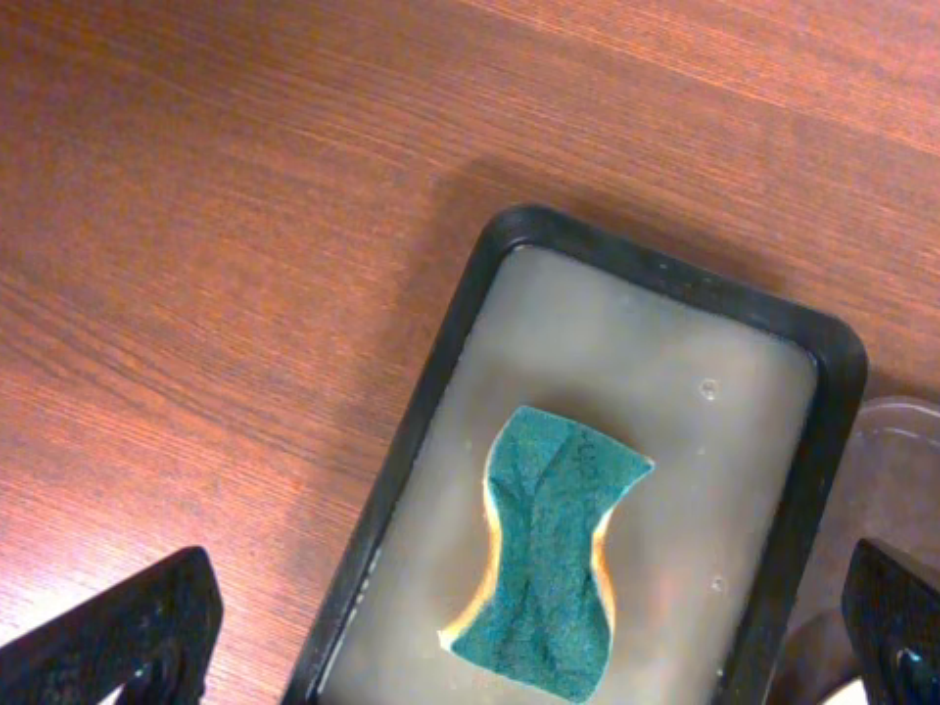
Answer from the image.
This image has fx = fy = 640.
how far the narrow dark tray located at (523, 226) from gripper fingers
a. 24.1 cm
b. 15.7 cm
a
